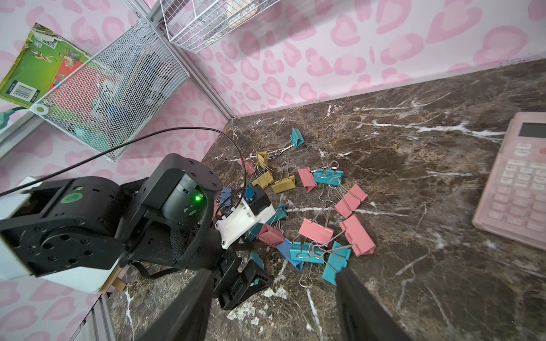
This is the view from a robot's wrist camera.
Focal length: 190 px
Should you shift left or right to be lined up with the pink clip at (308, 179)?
Right
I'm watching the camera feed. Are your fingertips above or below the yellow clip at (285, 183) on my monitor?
Below
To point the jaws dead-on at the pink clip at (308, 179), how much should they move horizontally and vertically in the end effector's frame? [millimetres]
Right 73 mm, then down 99 mm
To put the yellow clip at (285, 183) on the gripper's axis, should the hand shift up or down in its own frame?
Down
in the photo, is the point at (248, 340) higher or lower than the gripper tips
Lower
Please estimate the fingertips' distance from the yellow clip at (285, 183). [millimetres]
320 mm
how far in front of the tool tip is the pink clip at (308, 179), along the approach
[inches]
10.9 in
